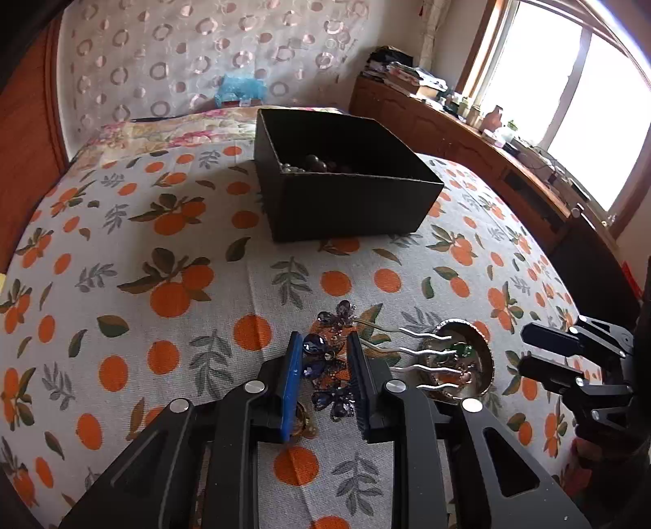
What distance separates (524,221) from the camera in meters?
0.933

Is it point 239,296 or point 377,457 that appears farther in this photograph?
point 239,296

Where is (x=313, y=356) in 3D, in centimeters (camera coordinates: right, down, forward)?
(-0.6, 3.9, 11.9)

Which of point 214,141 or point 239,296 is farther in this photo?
point 214,141

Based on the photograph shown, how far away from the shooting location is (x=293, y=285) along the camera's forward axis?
0.500 feet

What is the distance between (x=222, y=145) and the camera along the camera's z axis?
23.6 cm

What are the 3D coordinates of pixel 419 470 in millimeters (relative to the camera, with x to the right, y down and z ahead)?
(22, 45, 42)

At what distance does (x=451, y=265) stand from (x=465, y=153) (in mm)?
1333

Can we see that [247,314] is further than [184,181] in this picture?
No

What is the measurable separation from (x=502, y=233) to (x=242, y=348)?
336 millimetres

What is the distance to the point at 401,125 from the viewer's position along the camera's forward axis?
1.465m

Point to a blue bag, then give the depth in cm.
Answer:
(240, 88), 137.7 cm

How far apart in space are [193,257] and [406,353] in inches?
5.82

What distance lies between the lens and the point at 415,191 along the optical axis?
0.165 metres

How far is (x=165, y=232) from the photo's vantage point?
0.504ft

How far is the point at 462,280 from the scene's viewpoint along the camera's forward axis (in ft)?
0.634

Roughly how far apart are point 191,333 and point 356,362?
0.088 m

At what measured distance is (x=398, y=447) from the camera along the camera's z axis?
53 mm

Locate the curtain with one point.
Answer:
(183, 61)
